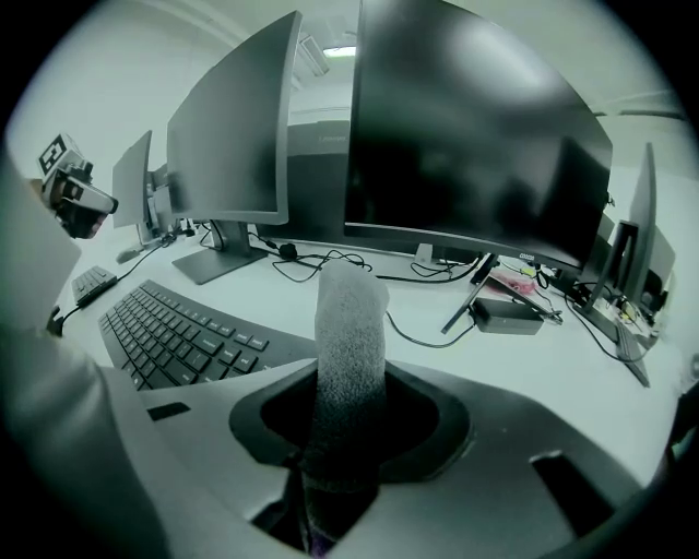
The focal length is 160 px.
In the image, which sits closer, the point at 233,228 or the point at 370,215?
the point at 370,215

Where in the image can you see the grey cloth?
[348, 349]

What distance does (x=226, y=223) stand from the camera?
33.3 cm

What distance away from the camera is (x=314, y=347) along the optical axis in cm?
13.9

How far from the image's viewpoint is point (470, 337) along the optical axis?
0.186 metres

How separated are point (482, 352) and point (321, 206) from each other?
463 millimetres

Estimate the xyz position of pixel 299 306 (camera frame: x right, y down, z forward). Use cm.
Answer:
(-7.3, 3.8, 22.8)

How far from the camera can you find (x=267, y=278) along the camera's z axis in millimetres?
289

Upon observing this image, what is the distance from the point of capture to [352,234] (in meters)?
0.196

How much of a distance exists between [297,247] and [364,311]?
411mm

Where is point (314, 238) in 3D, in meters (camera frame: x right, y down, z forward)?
(-0.111, -0.123, 0.482)

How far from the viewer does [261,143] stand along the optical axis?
15.6 centimetres

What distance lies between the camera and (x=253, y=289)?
25.3 centimetres

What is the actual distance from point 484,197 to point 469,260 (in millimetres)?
305

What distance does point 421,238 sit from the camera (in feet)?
0.644

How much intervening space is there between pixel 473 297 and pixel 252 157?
1.302 ft

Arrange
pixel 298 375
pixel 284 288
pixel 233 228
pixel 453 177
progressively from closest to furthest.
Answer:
pixel 298 375 < pixel 453 177 < pixel 284 288 < pixel 233 228

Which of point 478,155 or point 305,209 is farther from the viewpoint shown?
point 305,209
